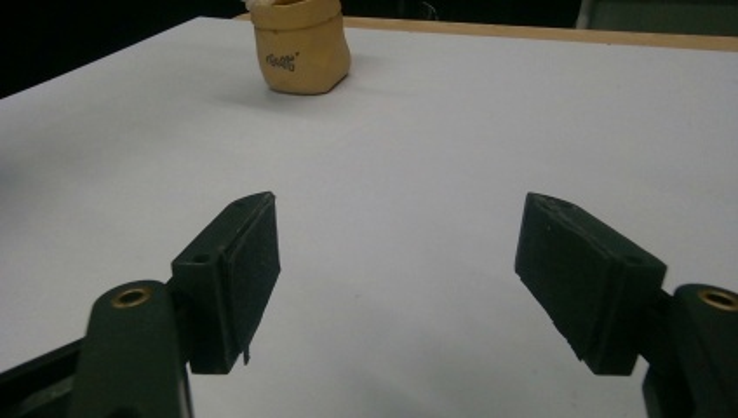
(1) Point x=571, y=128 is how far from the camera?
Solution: 247 millimeters
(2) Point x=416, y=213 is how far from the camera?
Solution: 209 millimeters
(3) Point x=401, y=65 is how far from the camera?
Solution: 363 millimeters
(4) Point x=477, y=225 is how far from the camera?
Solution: 196 millimeters
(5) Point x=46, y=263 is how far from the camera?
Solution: 221 millimeters
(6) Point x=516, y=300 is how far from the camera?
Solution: 161 millimeters
